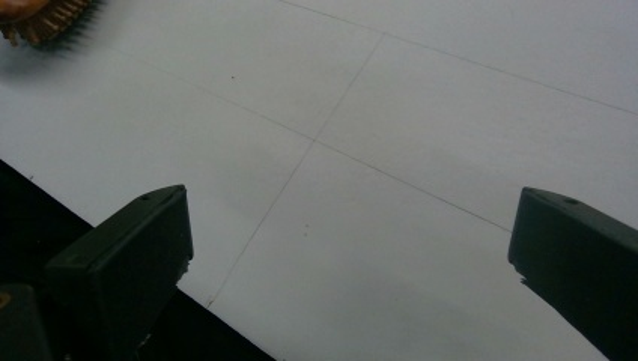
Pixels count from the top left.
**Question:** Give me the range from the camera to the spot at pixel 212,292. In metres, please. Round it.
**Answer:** 0.17 m.

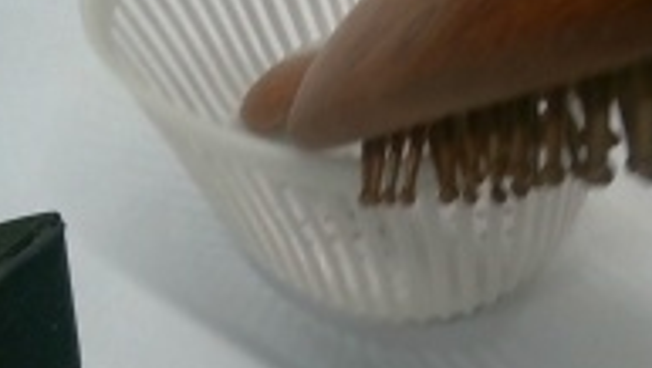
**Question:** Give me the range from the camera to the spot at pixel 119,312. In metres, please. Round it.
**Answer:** 0.25 m.

